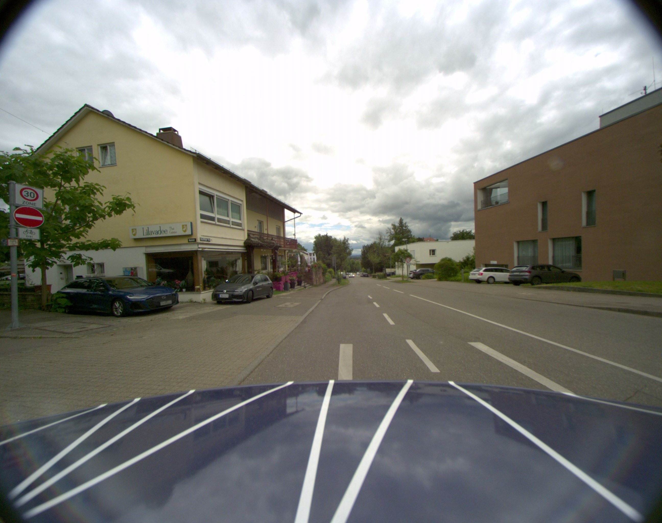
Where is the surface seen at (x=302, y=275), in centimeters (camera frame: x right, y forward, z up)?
(-293, 2296, -116)

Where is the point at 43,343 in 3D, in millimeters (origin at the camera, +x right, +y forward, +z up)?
(-6884, 5533, -1884)

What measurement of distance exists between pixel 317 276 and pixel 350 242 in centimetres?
658

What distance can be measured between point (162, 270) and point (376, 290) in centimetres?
1510

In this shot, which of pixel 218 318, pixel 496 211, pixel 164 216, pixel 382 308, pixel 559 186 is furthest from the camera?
pixel 496 211

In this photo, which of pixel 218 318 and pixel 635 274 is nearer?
pixel 218 318

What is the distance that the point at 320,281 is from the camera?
3227 centimetres

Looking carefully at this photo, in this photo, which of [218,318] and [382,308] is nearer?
[218,318]

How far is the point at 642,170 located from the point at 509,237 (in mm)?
9586

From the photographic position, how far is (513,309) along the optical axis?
29.4 ft

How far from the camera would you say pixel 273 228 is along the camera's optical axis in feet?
75.9

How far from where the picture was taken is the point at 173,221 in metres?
11.3

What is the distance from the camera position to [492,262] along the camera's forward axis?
83.2 ft

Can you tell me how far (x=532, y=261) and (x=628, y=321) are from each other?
17.7 metres

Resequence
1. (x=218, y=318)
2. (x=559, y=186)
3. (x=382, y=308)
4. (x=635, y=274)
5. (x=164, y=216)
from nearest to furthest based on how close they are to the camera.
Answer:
(x=218, y=318), (x=382, y=308), (x=164, y=216), (x=635, y=274), (x=559, y=186)

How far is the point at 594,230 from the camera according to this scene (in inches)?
650

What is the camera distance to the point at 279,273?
19876 mm

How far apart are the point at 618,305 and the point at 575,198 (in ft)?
44.5

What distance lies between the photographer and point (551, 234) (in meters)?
19.3

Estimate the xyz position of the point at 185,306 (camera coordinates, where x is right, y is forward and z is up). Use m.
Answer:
(-6.93, 10.99, -2.00)

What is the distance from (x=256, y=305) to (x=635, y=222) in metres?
23.3

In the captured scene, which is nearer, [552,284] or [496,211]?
[552,284]

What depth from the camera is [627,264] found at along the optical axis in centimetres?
1496
